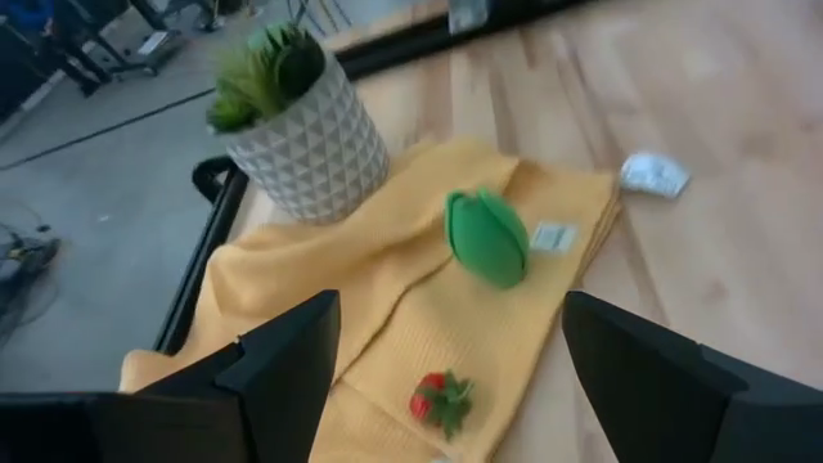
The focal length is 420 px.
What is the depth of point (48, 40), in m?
3.418
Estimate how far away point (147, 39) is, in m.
3.621
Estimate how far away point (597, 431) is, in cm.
24.4
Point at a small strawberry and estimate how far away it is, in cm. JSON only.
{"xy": [437, 399], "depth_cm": 25.3}
